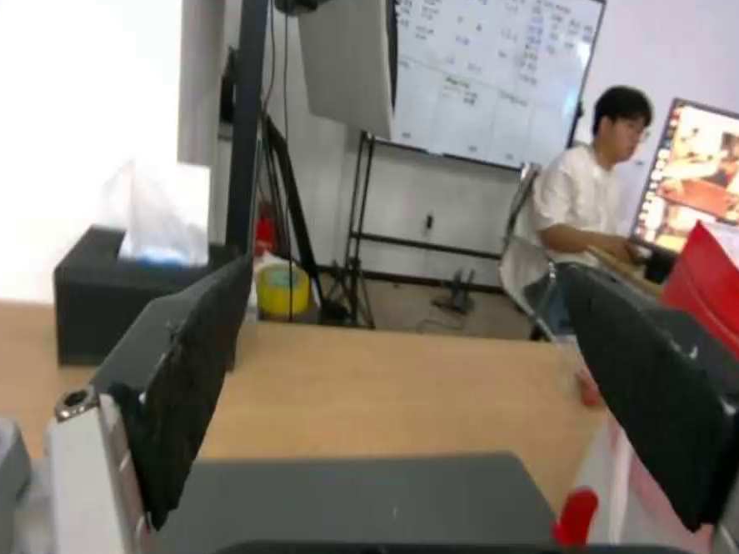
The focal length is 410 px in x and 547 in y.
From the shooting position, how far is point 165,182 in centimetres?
50.2

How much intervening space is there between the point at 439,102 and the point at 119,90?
243.4cm

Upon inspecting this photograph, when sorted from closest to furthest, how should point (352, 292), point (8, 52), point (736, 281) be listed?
1. point (736, 281)
2. point (8, 52)
3. point (352, 292)

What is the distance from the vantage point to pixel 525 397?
2.165 feet

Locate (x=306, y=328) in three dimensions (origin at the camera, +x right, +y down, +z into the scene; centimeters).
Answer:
(-10.5, 6.4, 67.5)

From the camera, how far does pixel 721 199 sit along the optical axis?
1.235 m

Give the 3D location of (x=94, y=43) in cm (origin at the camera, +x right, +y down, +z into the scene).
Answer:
(-34.9, -22.3, 51.5)

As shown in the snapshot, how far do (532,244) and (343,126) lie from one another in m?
1.421

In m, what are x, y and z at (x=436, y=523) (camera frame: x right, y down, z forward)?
(0.072, 0.196, 0.425)

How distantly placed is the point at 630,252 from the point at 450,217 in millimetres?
1717

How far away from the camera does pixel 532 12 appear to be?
8.867 ft

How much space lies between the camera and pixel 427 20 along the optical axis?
8.292 ft

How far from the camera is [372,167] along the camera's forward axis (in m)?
2.906

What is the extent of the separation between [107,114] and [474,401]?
600 millimetres

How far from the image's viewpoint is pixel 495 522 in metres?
0.443

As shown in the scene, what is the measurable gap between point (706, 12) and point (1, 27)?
426.0cm

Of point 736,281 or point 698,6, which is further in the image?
point 698,6

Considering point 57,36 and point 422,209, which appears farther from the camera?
point 422,209

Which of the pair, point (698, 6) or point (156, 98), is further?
point (698, 6)

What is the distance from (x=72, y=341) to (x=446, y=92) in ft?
8.532

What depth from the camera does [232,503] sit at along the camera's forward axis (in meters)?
0.389

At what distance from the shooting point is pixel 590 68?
2995 millimetres

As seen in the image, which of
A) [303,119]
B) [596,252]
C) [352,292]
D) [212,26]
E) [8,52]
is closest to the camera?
[8,52]
